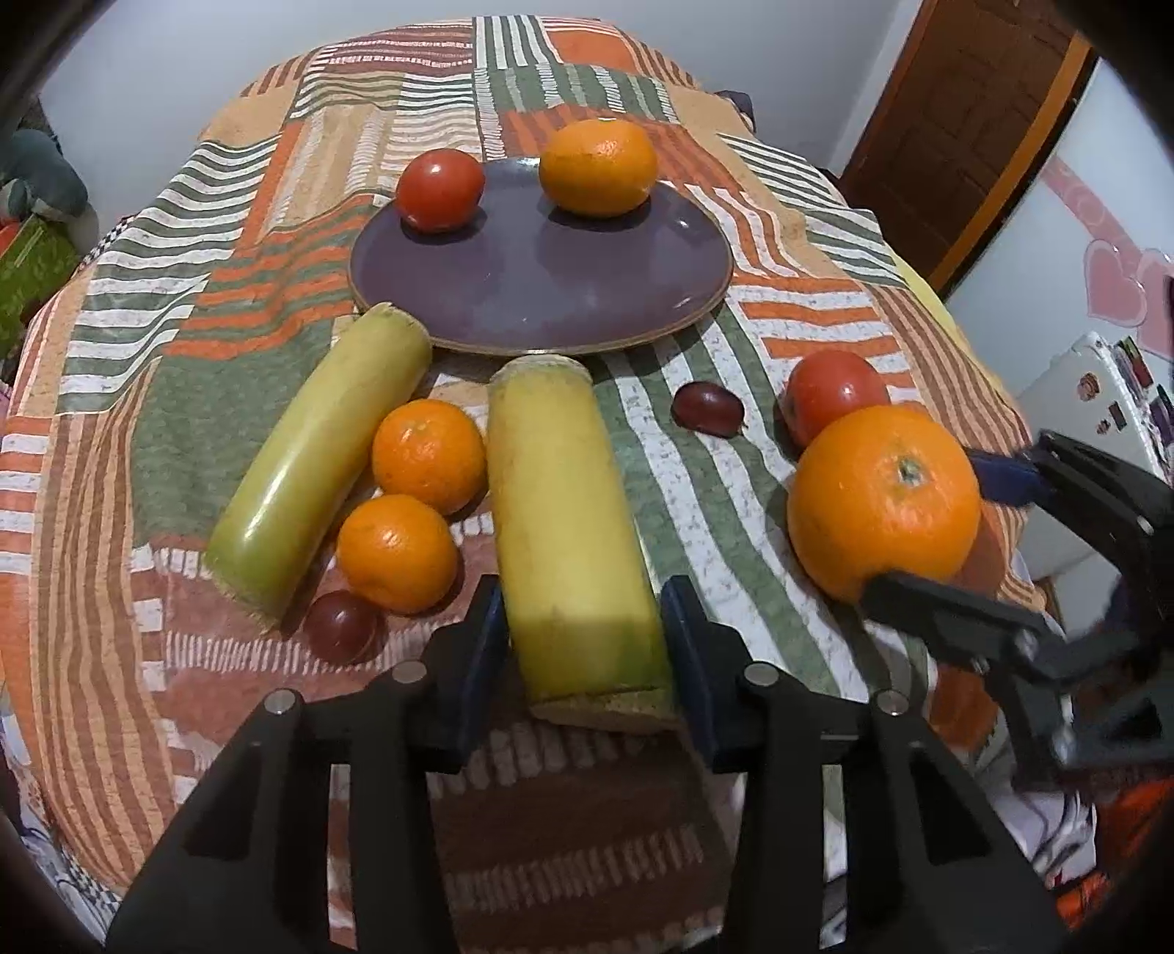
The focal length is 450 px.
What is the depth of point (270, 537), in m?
0.103
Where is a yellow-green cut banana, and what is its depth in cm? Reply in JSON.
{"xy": [566, 529], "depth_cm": 10.5}
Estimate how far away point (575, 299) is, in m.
0.194
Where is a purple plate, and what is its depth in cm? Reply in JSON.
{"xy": [540, 294], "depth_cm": 19.4}
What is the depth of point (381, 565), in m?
0.105
